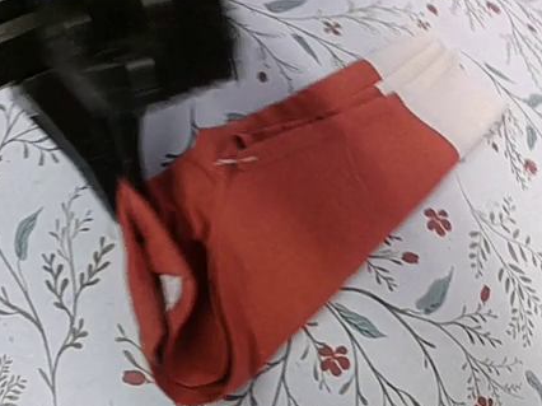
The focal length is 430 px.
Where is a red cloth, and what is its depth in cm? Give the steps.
Position in the image: (264, 219)
Edge pixels: (189, 151), (333, 293)
Span in the image = √((333 - 189)² + (293 - 151)²) = 202 px
Real span ≈ 9.6 cm
Depth = focal length · real span / span in the image = 430 · 9.6 / 202 = 20.4 cm
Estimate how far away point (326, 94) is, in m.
0.224
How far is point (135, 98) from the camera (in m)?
0.075
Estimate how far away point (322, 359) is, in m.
0.194
